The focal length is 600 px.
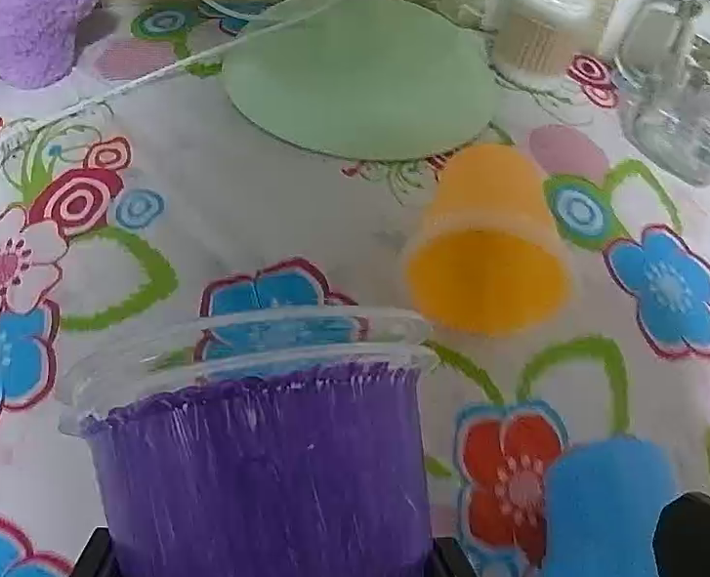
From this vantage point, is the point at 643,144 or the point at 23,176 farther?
the point at 643,144

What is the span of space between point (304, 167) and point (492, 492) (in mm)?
197

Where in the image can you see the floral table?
[109, 185]

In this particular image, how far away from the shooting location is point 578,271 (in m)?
0.311

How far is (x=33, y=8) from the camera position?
31.5 cm

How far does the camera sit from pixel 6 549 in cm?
19.7

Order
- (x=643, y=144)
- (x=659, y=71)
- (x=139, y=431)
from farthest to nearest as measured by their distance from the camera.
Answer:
(x=643, y=144)
(x=659, y=71)
(x=139, y=431)

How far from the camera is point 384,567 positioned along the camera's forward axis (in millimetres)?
88

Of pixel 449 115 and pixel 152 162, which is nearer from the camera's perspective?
pixel 152 162

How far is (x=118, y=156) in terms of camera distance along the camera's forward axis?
1.059 ft

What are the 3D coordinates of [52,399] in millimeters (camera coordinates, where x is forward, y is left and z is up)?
(237, 133, -46)

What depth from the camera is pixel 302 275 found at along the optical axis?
287mm

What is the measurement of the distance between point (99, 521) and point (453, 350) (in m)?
0.172

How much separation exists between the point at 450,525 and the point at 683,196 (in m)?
0.282

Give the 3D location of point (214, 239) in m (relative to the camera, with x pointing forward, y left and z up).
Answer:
(0.294, 0.069, 0.025)

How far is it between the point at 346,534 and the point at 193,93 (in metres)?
0.334

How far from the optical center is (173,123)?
0.342 m

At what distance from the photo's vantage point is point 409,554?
3.69 inches
